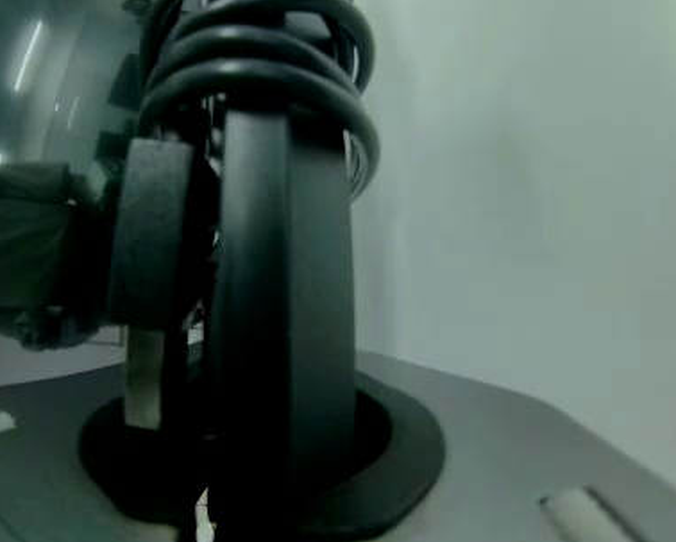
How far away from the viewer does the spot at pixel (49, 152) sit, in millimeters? 149
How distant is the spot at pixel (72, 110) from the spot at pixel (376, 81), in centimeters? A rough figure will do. 29
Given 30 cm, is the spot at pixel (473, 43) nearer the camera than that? Yes
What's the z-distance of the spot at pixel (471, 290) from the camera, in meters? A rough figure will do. 0.14
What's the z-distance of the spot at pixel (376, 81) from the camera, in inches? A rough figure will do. 7
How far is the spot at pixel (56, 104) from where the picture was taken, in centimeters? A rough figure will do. 14
